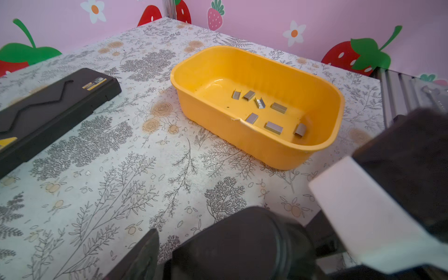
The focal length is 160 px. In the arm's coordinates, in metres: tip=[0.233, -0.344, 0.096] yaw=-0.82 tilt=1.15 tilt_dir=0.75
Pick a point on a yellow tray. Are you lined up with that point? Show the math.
Yellow tray: pixel (223, 69)
Where the gripper would land if lowered vertically: (216, 237)
Error right in the image ≈ 0.015 m
Error up in the image ≈ 0.306 m
Image right, in the arm's axes = (cos(yaw), sin(yaw)) = (cos(-0.82), sin(-0.82)) = (0.682, -0.731)
Image up, in the arm's axes = (-sin(yaw), cos(yaw)) = (0.731, 0.682)
Move = error right × image right + error up × image up = 0.015 × (0.682, -0.731) + 0.306 × (0.731, 0.682) = (0.234, 0.198) m
Goal = tip + move = (0.233, -0.344) + (0.234, 0.198) = (0.467, -0.146) m
Length of the move = √(0.234² + 0.198²) = 0.307 m
Lined up (within 0.02 m)? 0.307 ≥ 0.02, so no
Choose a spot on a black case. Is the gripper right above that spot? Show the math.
Black case: pixel (39, 119)
Where the gripper would land if lowered vertically: (216, 237)
Error right in the image ≈ -0.258 m
Error up in the image ≈ 0.156 m
Image right, in the arm's axes = (cos(yaw), sin(yaw)) = (cos(-0.82), sin(-0.82)) = (0.682, -0.731)
Image up, in the arm's axes = (-sin(yaw), cos(yaw)) = (0.731, 0.682)
Move = error right × image right + error up × image up = -0.258 × (0.682, -0.731) + 0.156 × (0.731, 0.682) = (-0.062, 0.295) m
Goal = tip + move = (0.233, -0.344) + (-0.062, 0.295) = (0.171, -0.049) m
Length of the move = √((-0.062)² + 0.295²) = 0.301 m
Lined up (within 0.02 m)? 0.301 ≥ 0.02, so no
